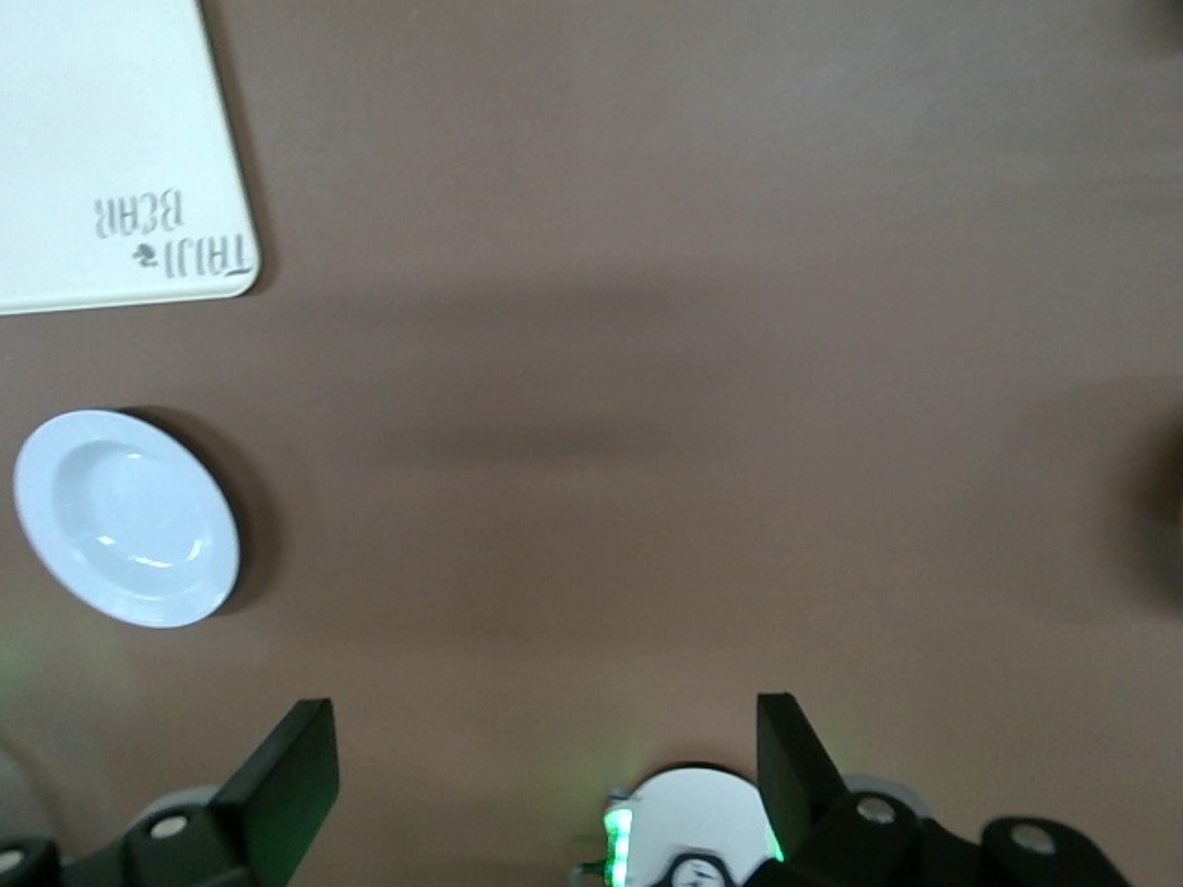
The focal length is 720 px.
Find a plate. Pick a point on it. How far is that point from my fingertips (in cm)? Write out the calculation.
Where the fingertips would meet: at (548, 706), depth ~ 16.4 cm
Plate: at (130, 522), depth ~ 67.2 cm
Ahead = object depth - fingertip depth = 67.2 - 16.4 = 50.8 cm
Right of the fingertips ~ -43.0 cm
Down from the fingertips ~ 1.2 cm
Total distance = sqrt(ahead**2 + right**2 + down**2) = sqrt(50.8**2 + (-43.0)**2 + 1.2**2) = 66.6 cm
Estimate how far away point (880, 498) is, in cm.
55.4
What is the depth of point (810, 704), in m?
0.631
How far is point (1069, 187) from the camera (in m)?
0.459
